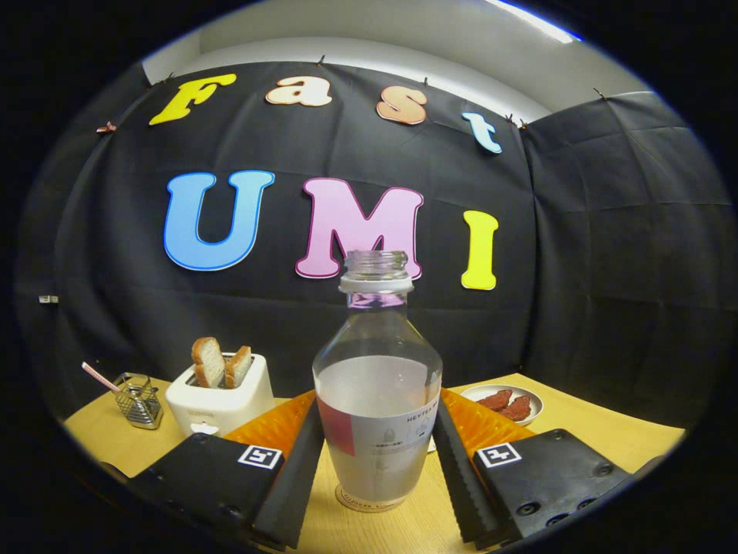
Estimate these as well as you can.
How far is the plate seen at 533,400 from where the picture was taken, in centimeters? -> 40.3
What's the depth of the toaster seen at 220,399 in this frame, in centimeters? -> 21.4
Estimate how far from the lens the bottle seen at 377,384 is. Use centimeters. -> 9.1
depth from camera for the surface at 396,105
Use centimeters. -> 71.3
